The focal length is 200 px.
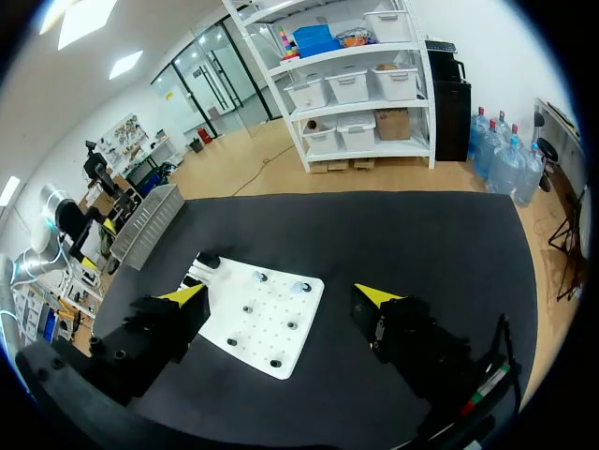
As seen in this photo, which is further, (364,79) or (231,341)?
(364,79)

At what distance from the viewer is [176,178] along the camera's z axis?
331.4 centimetres

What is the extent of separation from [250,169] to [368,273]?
2.23 m

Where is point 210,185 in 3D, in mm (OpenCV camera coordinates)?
(-1025, -444, 2466)

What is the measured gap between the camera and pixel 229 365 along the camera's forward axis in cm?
23.6

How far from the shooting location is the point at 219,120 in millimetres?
3761

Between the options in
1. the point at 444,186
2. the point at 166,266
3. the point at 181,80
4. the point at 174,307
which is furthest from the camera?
the point at 181,80

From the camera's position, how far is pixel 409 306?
6.2 cm

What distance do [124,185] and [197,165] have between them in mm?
1399

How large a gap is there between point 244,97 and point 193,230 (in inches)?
137.89

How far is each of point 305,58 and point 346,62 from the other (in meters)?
0.49

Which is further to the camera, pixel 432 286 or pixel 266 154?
pixel 266 154

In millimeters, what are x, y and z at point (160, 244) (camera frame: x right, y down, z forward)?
(-410, 83, 543)

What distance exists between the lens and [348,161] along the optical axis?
168.9 cm

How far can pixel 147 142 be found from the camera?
317.2 centimetres

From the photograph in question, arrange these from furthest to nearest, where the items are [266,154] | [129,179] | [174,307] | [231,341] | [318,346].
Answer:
[129,179], [266,154], [231,341], [318,346], [174,307]

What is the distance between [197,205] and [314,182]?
1.25 metres

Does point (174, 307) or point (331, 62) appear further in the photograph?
point (331, 62)

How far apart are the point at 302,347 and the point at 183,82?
4.69 meters

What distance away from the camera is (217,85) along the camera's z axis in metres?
3.10

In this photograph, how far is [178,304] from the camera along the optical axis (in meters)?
0.07

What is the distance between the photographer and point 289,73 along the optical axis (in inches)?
59.16

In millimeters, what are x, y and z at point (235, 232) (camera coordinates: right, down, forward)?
(-118, 30, 439)
